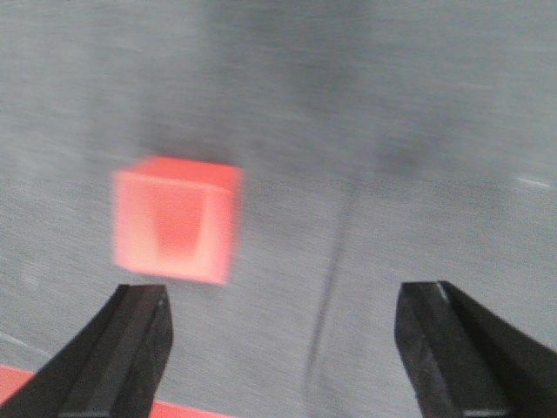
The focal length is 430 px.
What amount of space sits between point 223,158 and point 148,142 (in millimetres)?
29

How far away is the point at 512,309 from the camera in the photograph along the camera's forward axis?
6.87 inches

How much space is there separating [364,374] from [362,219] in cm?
7.0

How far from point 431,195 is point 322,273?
0.05 metres

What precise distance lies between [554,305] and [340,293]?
8.5 cm

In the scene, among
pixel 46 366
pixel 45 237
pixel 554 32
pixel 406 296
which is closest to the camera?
pixel 46 366

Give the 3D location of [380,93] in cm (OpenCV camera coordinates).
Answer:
(3.7, -3.6, 15.5)

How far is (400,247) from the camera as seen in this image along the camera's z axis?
0.17 meters

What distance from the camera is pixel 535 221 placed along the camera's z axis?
0.16 metres

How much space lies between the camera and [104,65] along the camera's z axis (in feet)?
0.52

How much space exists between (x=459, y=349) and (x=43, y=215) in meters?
0.16

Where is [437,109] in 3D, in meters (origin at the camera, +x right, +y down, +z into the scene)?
(0.057, -0.031, 0.155)

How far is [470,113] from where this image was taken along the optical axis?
155mm

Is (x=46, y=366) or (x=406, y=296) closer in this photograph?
(x=46, y=366)

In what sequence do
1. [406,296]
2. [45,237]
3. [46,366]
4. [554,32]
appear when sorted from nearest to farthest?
[46,366]
[406,296]
[554,32]
[45,237]

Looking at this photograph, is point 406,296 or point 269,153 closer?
point 406,296

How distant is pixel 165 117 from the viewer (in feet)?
0.53

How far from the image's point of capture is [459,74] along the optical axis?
15.2 centimetres

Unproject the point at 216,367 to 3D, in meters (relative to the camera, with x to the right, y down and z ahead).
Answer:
(-0.027, 0.076, 0.190)

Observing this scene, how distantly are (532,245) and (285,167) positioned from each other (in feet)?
0.33

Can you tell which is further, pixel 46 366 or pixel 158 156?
pixel 158 156

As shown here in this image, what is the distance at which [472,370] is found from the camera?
0.08 meters

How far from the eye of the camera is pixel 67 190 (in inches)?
6.74
